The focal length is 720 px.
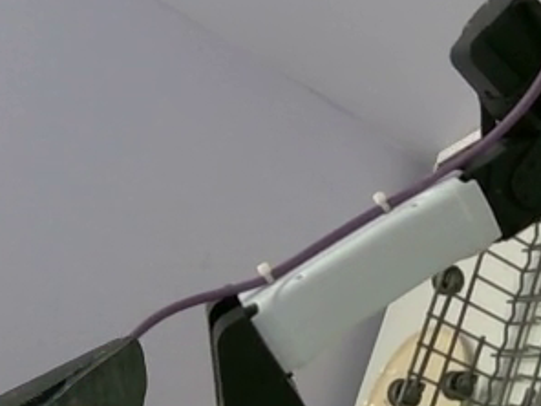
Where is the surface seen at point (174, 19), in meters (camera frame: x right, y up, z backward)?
(-0.129, 0.254, -1.055)

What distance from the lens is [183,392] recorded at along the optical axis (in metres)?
0.91

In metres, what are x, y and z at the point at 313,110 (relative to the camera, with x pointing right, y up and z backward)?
(0.067, 0.137, -1.094)

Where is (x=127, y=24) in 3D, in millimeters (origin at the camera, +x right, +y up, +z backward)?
(-189, 238, -1027)

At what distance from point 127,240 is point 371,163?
0.39 m

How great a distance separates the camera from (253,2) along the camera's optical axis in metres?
0.96

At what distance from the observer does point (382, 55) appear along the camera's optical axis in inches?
37.32

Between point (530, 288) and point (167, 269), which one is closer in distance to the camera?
point (530, 288)

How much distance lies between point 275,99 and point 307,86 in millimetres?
54

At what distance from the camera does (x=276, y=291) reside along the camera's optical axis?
473 millimetres

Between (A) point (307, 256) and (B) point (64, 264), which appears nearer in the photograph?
(A) point (307, 256)

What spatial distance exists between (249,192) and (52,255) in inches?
10.64

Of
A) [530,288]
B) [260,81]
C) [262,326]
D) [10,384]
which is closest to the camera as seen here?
[262,326]

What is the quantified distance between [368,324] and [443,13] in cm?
43.8

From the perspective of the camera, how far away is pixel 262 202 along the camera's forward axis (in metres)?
1.02

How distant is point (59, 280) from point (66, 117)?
209mm

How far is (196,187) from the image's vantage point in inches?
39.10

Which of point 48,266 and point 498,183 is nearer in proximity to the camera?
point 498,183

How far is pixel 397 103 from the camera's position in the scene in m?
1.02

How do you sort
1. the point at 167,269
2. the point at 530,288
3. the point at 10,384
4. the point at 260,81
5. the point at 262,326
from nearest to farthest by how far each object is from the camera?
the point at 262,326 < the point at 530,288 < the point at 10,384 < the point at 167,269 < the point at 260,81

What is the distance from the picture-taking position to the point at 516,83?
1.561 feet

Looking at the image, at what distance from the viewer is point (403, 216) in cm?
47.6

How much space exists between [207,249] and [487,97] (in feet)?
1.80
